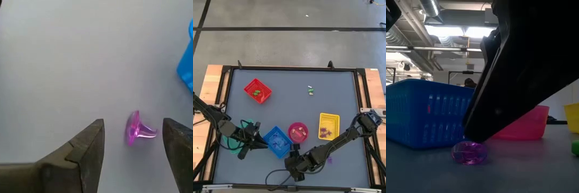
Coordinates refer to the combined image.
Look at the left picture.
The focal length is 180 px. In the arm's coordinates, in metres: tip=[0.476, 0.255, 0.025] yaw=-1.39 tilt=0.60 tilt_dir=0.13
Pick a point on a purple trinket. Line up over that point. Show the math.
Purple trinket: at (137, 129)
Spot straight below the gripper: (129, 131)
Offset right in the picture ~ 0.006 m
Offset up in the picture ~ 0.001 m
Picture right, in the arm's axes = (cos(yaw), sin(yaw)) = (cos(-1.39), sin(-1.39)) = (0.180, -0.984)
Picture up, in the arm's axes = (-sin(yaw), cos(yaw)) = (0.984, 0.180)
Move = offset right * picture right + offset up * picture up = 0.006 * (0.180, -0.984) + 0.001 * (0.984, 0.180) = (0.002, -0.006) m
New position = tip + move = (0.476, 0.255) + (0.002, -0.006) = (0.478, 0.249) m
Distance to move = sqrt(0.002**2 + (-0.006)**2) = 0.006 m
Lined up to begin with (within 0.02 m)? 0.006 < 0.02, so yes
